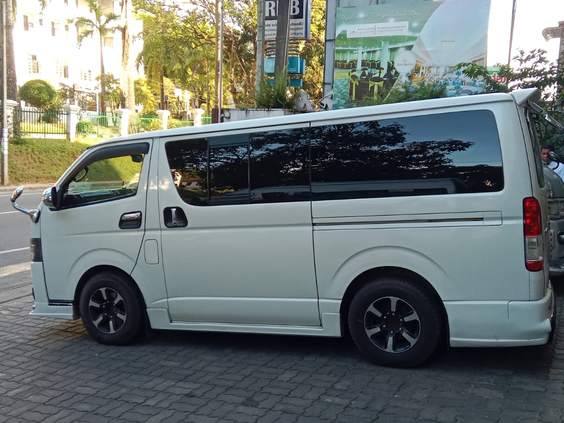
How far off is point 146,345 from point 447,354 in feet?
9.15

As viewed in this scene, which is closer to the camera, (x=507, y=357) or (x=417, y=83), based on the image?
(x=507, y=357)

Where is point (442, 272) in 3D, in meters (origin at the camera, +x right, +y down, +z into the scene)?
(1.20, 0.45, 4.46)

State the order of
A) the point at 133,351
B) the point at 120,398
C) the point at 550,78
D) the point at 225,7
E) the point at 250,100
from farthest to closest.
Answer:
1. the point at 225,7
2. the point at 250,100
3. the point at 550,78
4. the point at 133,351
5. the point at 120,398

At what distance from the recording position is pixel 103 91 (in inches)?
1814

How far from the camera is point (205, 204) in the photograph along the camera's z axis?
525 cm

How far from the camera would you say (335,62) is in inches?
754

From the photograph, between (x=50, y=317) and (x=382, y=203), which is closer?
(x=382, y=203)

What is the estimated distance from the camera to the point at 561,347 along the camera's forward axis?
16.9ft

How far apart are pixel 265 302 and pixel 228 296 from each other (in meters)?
0.35

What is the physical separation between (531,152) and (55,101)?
3736cm

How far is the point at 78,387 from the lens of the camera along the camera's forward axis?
4759mm

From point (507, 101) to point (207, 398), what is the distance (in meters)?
3.05

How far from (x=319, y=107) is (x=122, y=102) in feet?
73.2

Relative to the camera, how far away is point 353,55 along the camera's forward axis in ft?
61.9

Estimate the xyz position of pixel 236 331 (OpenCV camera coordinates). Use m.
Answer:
(-0.40, 1.05, 5.29)

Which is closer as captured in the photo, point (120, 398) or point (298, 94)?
point (120, 398)

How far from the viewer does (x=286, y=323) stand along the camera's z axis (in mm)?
5099

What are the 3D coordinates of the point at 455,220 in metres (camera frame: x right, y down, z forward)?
(1.27, 0.07, 4.37)

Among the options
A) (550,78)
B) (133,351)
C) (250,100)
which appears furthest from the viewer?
(250,100)

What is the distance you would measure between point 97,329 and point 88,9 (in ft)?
174

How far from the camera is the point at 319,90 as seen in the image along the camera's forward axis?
39.3 meters

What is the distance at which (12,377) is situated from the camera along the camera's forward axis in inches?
198
